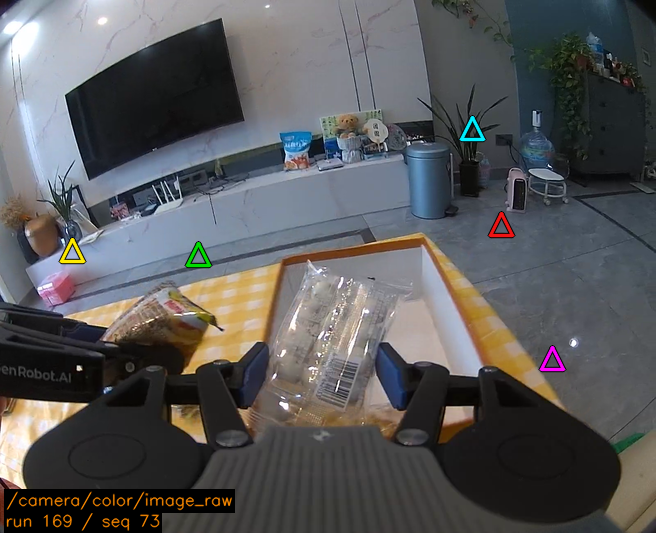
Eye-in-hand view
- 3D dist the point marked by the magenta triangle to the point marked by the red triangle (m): 0.90
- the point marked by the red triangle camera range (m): 1.42
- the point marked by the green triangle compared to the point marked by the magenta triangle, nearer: point marked by the magenta triangle
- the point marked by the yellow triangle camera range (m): 1.66
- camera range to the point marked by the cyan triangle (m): 1.56
